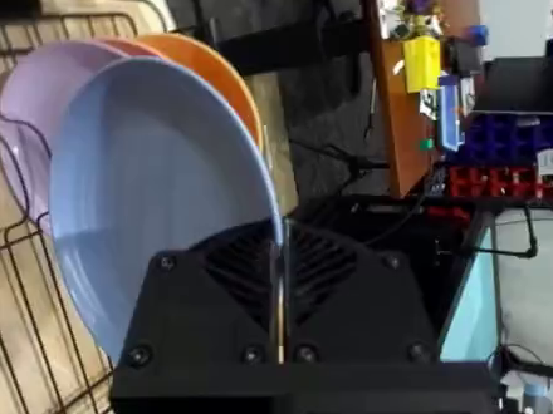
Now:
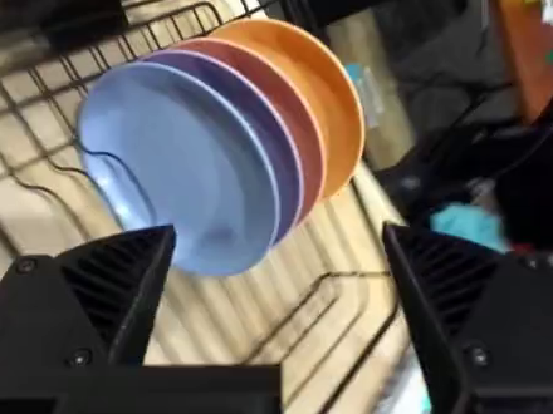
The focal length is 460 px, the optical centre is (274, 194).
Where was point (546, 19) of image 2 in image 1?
[421, 111]
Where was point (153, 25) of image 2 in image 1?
[68, 22]
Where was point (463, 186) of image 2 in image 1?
hidden
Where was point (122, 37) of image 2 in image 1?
[32, 24]
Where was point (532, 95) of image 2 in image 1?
[401, 178]
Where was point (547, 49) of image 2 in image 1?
[418, 139]
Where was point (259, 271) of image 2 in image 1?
hidden
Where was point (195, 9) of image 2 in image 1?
[114, 18]
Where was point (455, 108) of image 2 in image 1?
[337, 179]
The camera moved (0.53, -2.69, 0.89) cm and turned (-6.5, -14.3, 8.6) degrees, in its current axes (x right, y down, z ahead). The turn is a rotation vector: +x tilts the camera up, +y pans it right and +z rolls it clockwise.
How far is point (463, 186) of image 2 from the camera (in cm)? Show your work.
Same point in image 1: hidden, so can't triangulate
Estimated depth ≈ 259.6 cm
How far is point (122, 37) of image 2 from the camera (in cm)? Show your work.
Same point in image 1: (32, 24)
Lens distortion: small
Without the rotation = (32, 24) rotated by (6.5, 14.3, -8.6) degrees = (133, 11)
Parallax in y = 11 - 37 = -26 px
Pixels from centre = 11 - 194 = -183 px
Depth = (focal length * move down - pixels from centre * move ahead) / parallax = (460 * (-2.69) - (-183) * 0.89) / (-26) = (-1237.4 - (-162.87)) / (-26) = -1074.53 / (-26) = 41.3 cm
